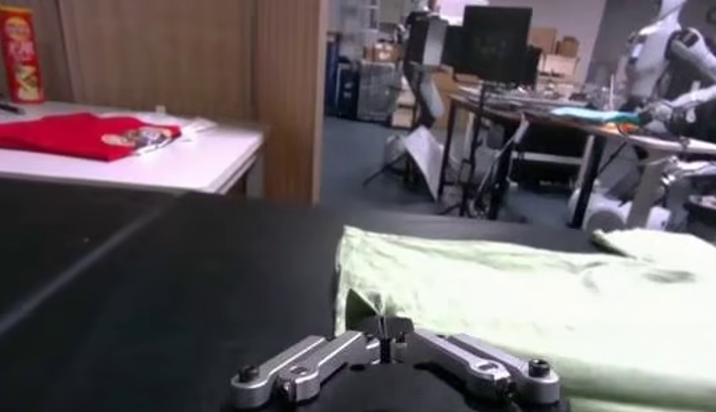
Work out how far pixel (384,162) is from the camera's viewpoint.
4.07m.
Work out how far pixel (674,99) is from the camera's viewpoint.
2.49m.
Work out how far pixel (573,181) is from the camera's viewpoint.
3.89m.
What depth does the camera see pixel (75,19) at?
1.16m.
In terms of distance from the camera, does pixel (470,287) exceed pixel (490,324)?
Yes.
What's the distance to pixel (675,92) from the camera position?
2.49m.
